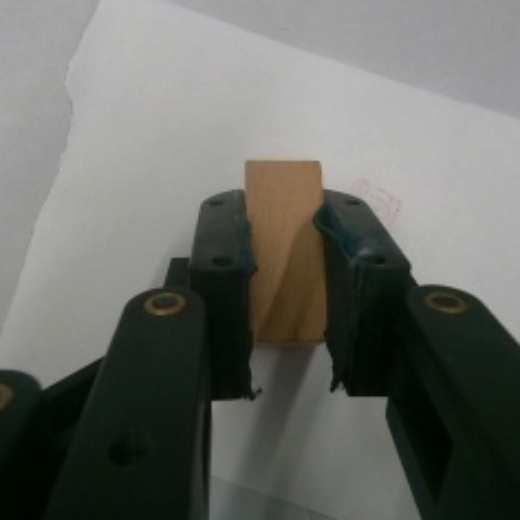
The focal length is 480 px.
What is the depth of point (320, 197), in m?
0.100
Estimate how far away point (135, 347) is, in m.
0.068
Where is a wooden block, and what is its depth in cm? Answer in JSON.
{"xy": [283, 181], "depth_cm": 10.0}
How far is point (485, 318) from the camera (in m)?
0.074
